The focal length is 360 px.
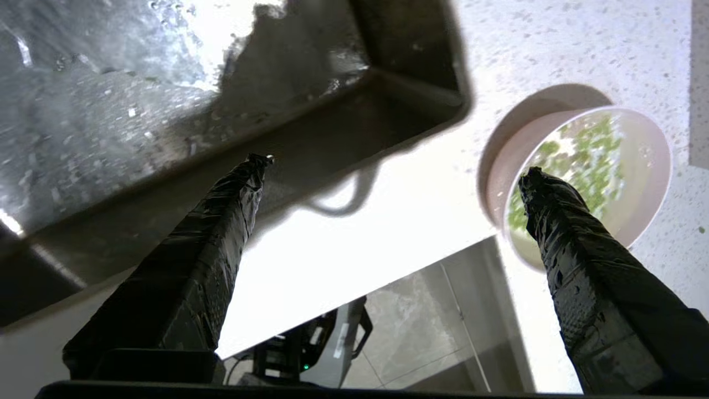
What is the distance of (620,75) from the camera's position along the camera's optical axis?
0.27 metres

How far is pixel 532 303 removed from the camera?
0.36 meters

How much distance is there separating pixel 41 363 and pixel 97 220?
232 mm

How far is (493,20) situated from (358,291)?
221 mm

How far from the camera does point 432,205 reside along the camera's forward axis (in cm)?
28.2

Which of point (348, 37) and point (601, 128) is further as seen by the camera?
point (348, 37)

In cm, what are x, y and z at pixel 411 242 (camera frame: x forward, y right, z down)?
(29.1, 4.5, 3.0)

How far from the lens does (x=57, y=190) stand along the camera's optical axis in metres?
0.42

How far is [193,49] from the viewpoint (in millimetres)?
388

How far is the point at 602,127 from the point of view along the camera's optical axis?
25.3 centimetres

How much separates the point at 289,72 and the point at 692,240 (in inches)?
18.48

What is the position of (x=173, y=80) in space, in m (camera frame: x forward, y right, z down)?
(0.398, -0.203, -0.139)

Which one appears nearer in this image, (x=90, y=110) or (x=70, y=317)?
(x=70, y=317)

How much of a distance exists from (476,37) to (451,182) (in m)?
0.10

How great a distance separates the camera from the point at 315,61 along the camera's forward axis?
0.41 metres

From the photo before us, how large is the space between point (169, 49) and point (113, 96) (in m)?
0.08

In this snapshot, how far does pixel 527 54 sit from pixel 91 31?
16.30 inches

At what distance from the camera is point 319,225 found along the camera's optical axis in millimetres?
263

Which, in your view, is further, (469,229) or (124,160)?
(124,160)

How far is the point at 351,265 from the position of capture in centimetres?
28.4

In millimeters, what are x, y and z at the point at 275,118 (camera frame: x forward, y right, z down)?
(429, -95, -102)
